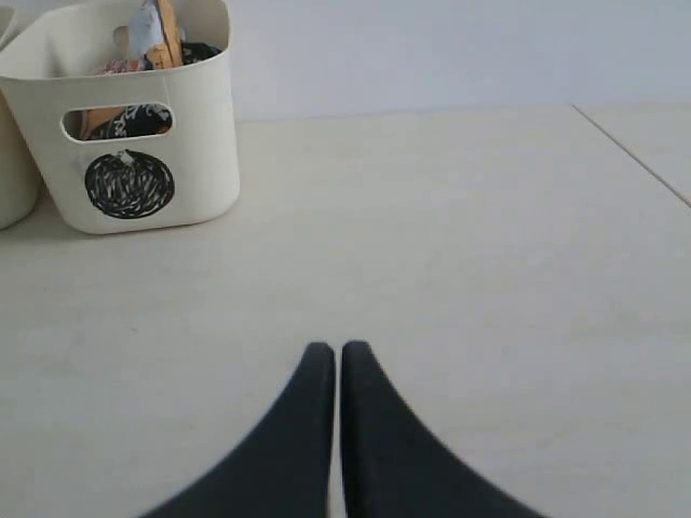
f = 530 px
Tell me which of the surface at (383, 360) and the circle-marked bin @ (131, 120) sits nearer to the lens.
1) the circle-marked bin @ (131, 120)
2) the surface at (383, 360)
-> 2
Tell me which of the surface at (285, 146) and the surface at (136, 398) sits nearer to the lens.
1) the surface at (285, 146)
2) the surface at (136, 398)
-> 2
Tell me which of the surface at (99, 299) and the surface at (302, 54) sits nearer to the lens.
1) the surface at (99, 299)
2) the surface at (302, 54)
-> 1
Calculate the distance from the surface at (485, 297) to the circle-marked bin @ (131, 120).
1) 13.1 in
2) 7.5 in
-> 1
